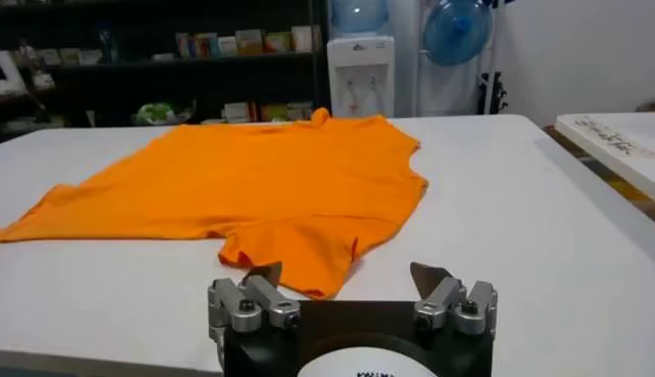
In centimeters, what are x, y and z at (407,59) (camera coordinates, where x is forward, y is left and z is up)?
(180.0, -42.4, 68.5)

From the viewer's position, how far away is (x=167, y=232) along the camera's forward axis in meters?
0.409

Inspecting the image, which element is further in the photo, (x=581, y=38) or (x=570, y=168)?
(x=581, y=38)

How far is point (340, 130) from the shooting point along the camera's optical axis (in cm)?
68.5

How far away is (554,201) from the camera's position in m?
0.403

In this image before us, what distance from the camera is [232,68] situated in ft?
6.435

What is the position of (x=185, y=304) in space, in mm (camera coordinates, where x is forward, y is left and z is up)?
(306, 128, -105)

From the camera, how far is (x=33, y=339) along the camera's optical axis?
0.285 metres

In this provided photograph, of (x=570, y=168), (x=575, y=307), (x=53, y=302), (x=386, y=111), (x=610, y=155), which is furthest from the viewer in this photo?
(x=386, y=111)

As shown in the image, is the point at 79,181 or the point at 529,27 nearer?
the point at 79,181

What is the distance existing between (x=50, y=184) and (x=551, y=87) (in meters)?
2.087

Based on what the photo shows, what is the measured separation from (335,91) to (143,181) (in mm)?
1171

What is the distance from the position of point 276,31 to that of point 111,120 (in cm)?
115.1

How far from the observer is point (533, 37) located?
1.669 m

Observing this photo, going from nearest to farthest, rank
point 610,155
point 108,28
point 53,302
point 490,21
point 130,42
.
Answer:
point 53,302 < point 610,155 < point 490,21 < point 108,28 < point 130,42

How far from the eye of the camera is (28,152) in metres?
0.756

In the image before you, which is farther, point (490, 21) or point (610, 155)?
point (490, 21)

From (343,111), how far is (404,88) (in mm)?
458

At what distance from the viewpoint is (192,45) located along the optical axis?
6.221 ft

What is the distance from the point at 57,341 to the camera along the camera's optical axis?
0.922 feet

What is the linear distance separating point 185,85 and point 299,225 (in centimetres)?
196.7

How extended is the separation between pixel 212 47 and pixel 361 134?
5.022 ft

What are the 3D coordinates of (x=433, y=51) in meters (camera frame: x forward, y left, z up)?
(1.463, -0.456, 0.589)
